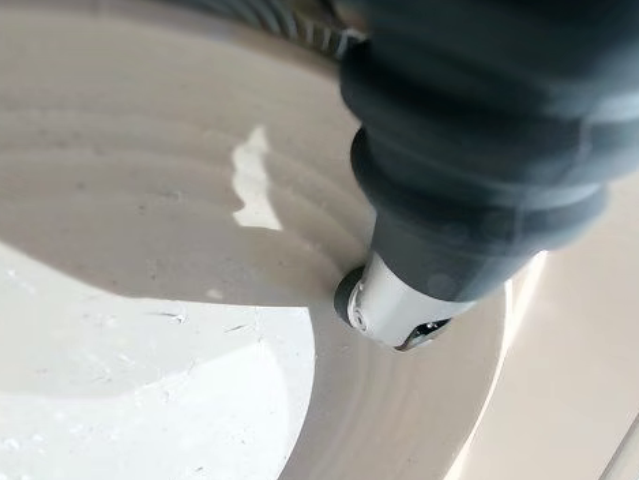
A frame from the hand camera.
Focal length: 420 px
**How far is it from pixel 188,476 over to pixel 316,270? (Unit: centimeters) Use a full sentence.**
The direct distance between pixel 188,476 and pixel 316,270 works out to 7.5 cm.

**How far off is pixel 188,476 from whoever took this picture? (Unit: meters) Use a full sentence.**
Pixel 188,476 has a depth from the camera of 0.126 m.

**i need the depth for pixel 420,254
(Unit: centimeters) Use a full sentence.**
In camera coordinates, pixel 420,254 has a depth of 8.8 cm.

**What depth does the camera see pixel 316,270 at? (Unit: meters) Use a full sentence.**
Along the camera's viewing axis, pixel 316,270 is 0.122 m out.

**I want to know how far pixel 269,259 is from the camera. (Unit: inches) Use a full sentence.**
From the viewpoint of this photo, pixel 269,259 is 4.6 in away.

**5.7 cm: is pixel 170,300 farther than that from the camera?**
Yes

